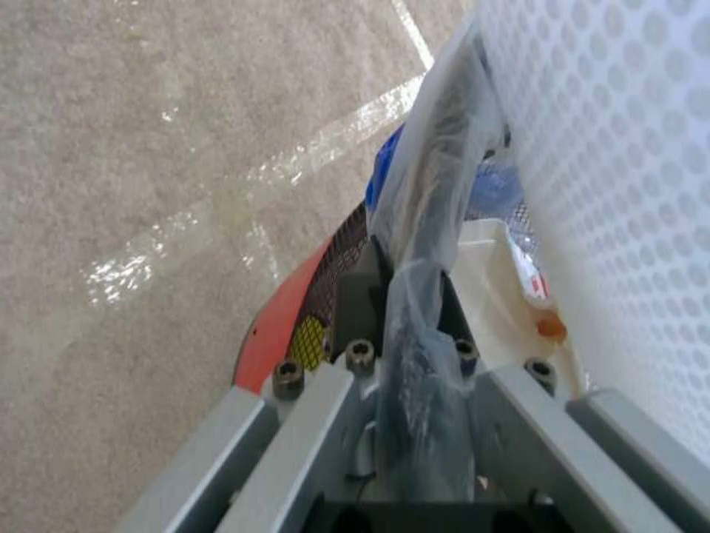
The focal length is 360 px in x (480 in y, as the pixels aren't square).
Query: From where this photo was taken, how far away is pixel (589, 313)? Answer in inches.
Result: ~5.0 in
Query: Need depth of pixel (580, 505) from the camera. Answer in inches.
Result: ~2.4 in
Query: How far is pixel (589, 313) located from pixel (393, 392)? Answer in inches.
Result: ~3.2 in
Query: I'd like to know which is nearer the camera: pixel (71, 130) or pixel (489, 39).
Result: Pixel (489, 39)
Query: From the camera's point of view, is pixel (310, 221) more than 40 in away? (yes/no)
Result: No
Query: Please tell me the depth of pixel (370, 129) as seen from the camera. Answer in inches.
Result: ~24.6 in
